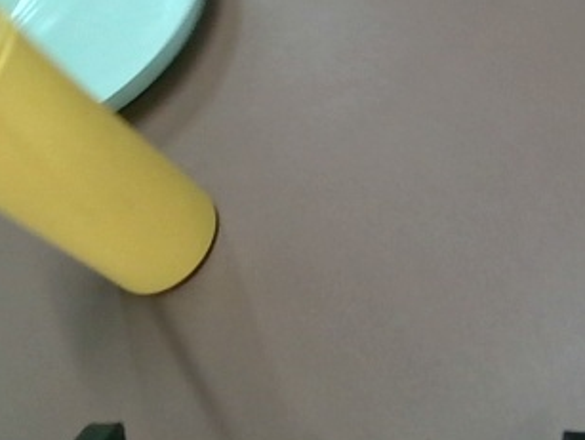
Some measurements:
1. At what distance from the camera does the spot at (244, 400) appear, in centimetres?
33.0 centimetres
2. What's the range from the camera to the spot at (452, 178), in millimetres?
332 millimetres
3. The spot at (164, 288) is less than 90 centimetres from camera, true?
yes
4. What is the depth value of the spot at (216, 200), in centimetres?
39.2 centimetres
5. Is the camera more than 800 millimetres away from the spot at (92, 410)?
no
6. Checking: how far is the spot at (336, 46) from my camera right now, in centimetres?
40.6 centimetres
